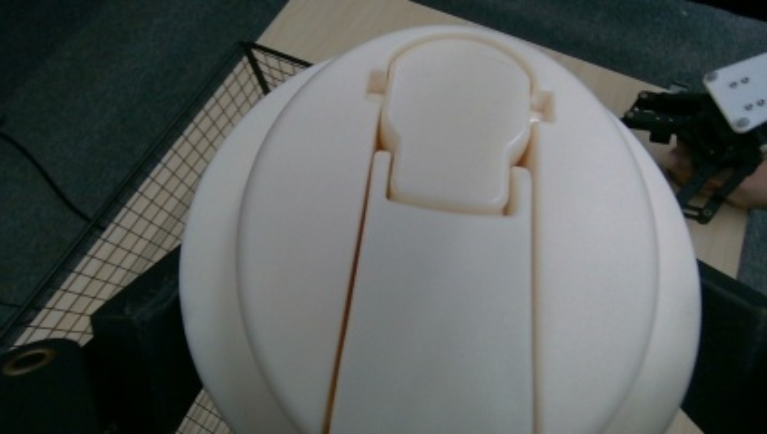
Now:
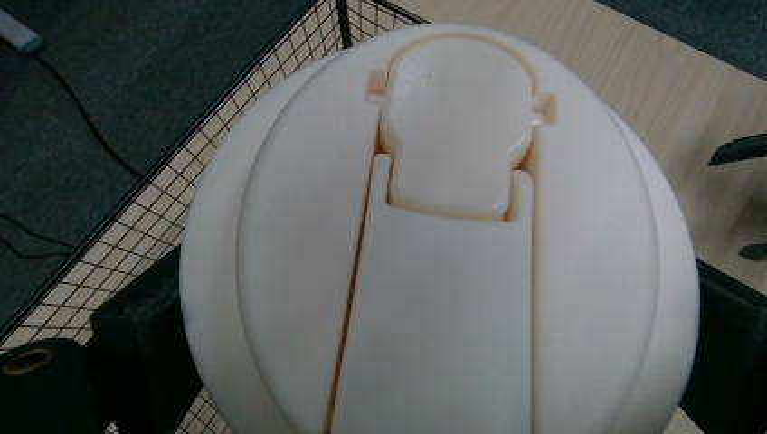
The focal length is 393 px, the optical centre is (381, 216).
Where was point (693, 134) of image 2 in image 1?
hidden
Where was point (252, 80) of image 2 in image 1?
[198, 127]
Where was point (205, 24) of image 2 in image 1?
[161, 81]
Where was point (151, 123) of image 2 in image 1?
[116, 180]
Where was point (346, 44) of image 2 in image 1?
[265, 89]
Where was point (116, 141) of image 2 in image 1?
[84, 202]
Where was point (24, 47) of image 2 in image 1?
out of view
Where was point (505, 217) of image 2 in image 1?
moved
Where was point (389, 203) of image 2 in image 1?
moved
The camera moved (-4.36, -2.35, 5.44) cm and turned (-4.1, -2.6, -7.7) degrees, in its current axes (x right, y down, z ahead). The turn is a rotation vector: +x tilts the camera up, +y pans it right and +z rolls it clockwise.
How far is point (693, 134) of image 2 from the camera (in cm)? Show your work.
Match in image 1: hidden, so can't triangulate
Depth by eye ≈ 38.3 cm
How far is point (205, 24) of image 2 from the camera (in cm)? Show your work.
Match in image 1: (161, 81)
Lens distortion: small
With the camera's turn undone = (161, 81) rotated by (4.1, 2.6, 7.7) degrees = (200, 25)
Shift in x = 200 − 205 = -5 px, too small to triangulate
Depth by eye ≈ 118.9 cm
